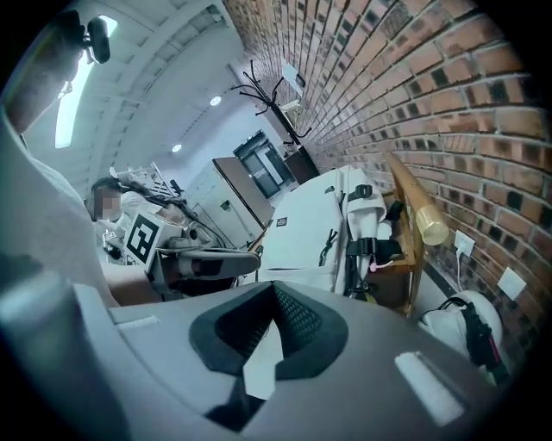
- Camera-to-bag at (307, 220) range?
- It's 12.5 in away.
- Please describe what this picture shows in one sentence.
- A fisheye view shows an indoor room with a brick wall, a white bag on a wooden piece of furniture, a dark coat rack in the background, people on the left, and a grey gripper in the foreground.
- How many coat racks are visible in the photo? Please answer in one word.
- One
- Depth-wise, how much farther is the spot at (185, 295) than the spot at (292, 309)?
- 2.8 in farther.
